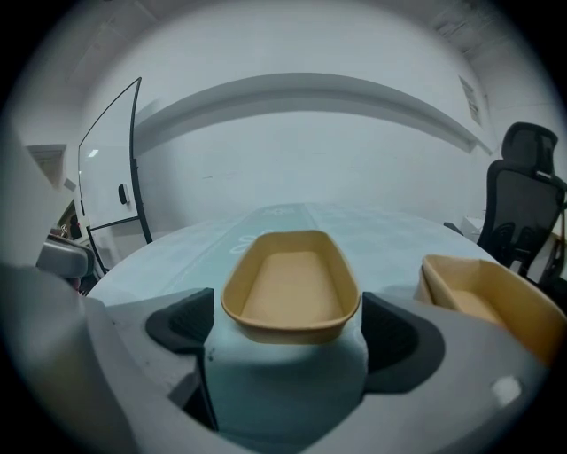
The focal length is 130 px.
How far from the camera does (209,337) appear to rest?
98mm

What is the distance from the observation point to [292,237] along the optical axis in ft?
0.75

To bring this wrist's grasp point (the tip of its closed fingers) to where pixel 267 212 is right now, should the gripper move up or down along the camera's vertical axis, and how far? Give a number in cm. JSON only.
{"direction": "up", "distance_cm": 11.9}

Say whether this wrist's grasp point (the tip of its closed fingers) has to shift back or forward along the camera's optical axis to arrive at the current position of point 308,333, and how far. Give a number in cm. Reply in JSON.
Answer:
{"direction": "back", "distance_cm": 2.6}

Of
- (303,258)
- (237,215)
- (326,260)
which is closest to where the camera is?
(326,260)

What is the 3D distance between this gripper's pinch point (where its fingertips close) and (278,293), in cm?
5.6

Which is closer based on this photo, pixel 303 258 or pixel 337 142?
pixel 303 258

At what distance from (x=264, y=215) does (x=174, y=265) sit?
1.358 ft

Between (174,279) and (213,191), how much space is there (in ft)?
2.52

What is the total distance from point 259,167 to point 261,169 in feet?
0.08

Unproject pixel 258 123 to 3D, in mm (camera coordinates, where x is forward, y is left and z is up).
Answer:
(693, 157, 624)

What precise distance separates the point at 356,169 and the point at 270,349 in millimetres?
956

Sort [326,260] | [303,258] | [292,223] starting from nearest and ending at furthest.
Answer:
[326,260], [303,258], [292,223]

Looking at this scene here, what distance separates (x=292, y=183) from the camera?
804 millimetres

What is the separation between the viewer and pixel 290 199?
2.734ft

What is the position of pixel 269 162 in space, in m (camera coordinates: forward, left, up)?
(0.767, 0.086, 0.384)

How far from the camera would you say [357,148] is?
728 millimetres

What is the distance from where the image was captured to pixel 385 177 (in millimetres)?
773

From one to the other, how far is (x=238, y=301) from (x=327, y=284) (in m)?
0.11

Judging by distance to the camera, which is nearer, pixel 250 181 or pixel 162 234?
pixel 250 181

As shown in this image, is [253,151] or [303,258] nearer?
[303,258]

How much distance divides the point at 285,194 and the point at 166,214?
37.56 inches

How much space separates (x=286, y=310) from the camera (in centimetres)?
12.9

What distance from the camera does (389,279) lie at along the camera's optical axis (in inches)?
5.79

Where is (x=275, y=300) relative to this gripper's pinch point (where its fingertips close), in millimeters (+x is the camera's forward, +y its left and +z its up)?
(37, 2, -34)

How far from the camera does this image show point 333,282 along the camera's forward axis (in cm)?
15.5

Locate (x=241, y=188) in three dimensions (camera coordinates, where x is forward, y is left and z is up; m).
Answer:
(0.814, 0.271, 0.237)
